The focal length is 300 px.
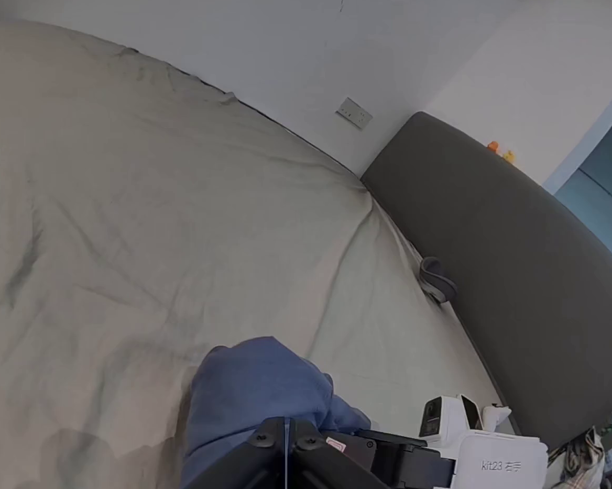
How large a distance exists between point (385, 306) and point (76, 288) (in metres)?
0.522

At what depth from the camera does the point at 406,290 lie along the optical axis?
722 millimetres

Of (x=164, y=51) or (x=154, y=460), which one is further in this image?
(x=164, y=51)

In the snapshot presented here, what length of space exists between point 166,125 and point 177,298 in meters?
0.472

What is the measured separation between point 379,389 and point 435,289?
515 millimetres

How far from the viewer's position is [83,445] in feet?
0.411

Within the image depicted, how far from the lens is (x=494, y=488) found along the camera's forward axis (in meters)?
0.150

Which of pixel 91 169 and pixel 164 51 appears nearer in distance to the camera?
pixel 91 169

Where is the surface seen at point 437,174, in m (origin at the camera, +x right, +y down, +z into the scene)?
(0.549, -0.306, 1.166)

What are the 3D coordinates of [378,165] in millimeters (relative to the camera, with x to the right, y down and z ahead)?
(382, -423, 1529)

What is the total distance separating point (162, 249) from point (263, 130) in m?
0.863

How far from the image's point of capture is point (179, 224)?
1.198 ft

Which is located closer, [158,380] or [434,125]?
[158,380]

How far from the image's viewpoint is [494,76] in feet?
3.752

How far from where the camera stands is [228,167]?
0.601 meters

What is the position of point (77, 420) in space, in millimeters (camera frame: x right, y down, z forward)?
(-154, 112, 135)

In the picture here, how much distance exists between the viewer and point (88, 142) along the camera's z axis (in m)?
0.367

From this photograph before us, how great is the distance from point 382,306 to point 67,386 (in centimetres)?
52.6

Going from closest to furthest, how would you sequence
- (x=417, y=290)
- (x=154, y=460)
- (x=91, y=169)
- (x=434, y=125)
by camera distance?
(x=154, y=460)
(x=91, y=169)
(x=417, y=290)
(x=434, y=125)

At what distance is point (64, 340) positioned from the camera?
16.9cm

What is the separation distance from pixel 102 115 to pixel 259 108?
0.975 metres

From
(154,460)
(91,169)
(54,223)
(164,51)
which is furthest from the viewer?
(164,51)

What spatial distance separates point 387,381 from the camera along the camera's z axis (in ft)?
1.287
